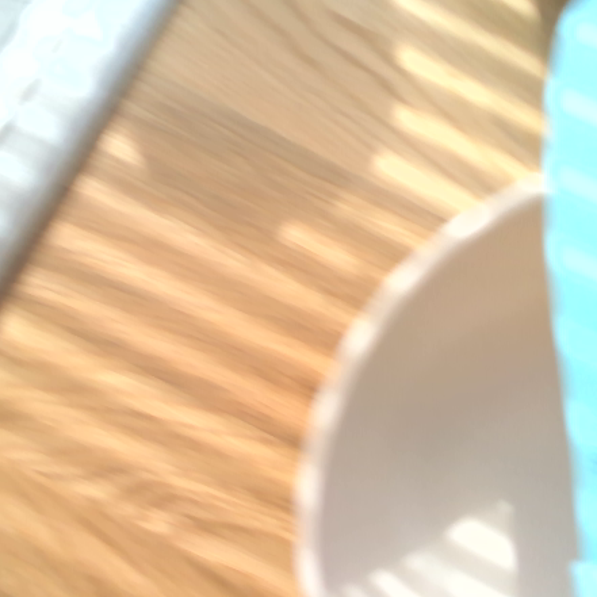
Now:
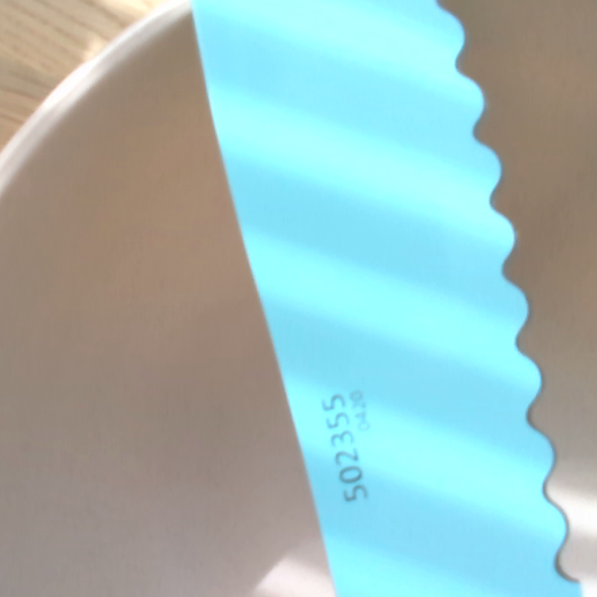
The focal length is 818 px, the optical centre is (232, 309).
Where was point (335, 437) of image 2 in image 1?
out of view
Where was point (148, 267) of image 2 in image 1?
[431, 316]
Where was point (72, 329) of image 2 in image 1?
[389, 352]
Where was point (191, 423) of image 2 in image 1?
[425, 422]
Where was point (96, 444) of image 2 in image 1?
[377, 429]
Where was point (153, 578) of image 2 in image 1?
[394, 525]
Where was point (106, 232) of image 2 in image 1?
[428, 295]
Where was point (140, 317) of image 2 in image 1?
[415, 347]
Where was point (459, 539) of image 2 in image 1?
out of view
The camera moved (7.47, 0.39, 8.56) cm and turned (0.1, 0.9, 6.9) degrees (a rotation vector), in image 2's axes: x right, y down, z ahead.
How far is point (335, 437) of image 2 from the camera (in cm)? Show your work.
Same point in image 1: out of view, so can't triangulate
Estimated depth ≈ 11.2 cm
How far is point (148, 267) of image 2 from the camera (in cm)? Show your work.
Same point in image 1: (431, 316)
Lens distortion: small
With the camera's turn undone = (431, 316) rotated by (-0.1, -0.9, -6.9) degrees = (417, 294)
Parallax in x = 417 - 148 = 269 px
Pixels from centre = 417 - 232 = 185 px
Depth = (focal length · move right - pixels from centre · move ahead) / parallax = (818 · 7.47 - 185 · 8.56) / 269 = (6110.46 - 1583.6) / 269 = 4526.86 / 269 = 16.8 cm
